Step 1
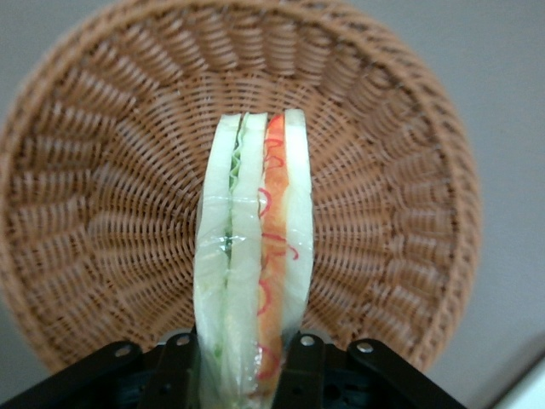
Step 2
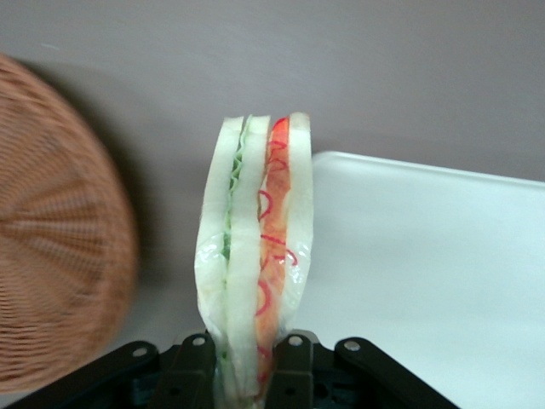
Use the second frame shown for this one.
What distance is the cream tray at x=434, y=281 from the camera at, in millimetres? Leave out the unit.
307
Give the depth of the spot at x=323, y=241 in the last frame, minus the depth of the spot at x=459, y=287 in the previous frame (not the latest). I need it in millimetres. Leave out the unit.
100
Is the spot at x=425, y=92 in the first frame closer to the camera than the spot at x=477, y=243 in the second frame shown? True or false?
True
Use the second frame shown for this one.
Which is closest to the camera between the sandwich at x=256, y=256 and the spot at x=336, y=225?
sandwich at x=256, y=256
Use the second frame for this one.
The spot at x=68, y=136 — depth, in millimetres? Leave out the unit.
227
